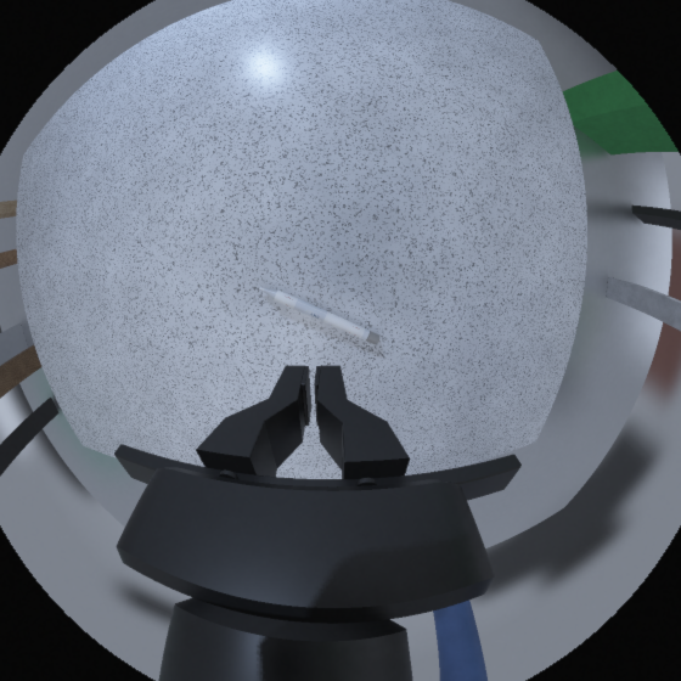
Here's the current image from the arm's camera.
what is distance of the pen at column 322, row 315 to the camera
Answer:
Approx. 19.5 centimeters.
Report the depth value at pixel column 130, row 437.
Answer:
Approx. 26.5 centimeters.
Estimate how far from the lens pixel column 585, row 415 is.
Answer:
Approx. 135.8 centimeters.
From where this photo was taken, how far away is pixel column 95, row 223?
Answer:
Approx. 14.9 centimeters.
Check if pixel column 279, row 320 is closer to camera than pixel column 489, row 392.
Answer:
Yes.
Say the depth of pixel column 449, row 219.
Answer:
Approx. 17.6 centimeters.
